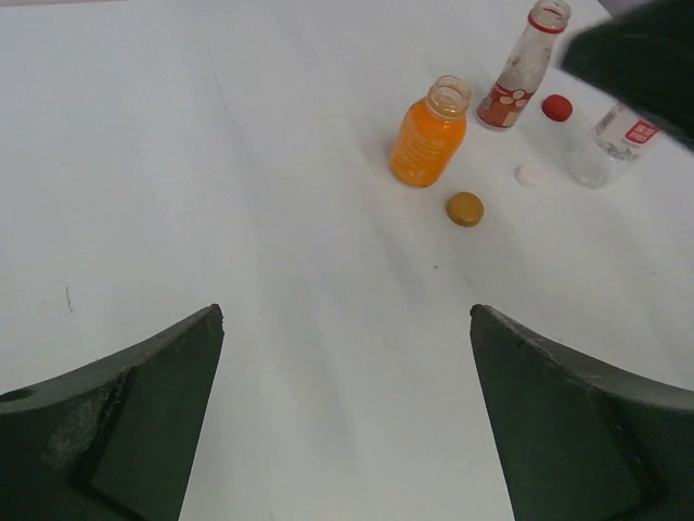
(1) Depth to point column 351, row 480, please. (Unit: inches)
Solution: ~13.3 in
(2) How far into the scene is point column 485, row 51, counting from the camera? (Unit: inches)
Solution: ~24.0 in
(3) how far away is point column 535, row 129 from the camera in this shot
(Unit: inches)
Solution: ~21.8 in
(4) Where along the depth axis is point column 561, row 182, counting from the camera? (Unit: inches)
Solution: ~20.5 in
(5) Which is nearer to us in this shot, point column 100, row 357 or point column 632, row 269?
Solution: point column 100, row 357
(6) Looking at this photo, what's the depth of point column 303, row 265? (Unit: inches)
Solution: ~16.2 in
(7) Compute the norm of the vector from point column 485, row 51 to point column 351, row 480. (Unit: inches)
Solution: ~23.0 in
